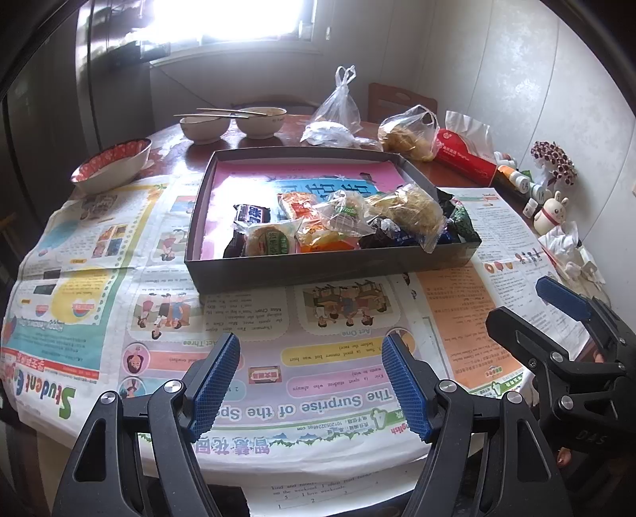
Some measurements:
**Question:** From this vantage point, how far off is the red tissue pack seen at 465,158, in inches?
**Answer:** Maybe 18 inches.

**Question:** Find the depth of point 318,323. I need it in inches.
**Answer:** About 8 inches from the camera.

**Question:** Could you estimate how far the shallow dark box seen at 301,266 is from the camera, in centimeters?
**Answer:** About 20 centimeters from the camera.

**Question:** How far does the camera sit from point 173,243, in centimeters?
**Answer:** Maybe 23 centimeters.

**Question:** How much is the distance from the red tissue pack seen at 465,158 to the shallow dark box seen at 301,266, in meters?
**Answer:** The distance is about 0.53 meters.

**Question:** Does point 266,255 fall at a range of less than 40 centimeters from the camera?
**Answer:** Yes.

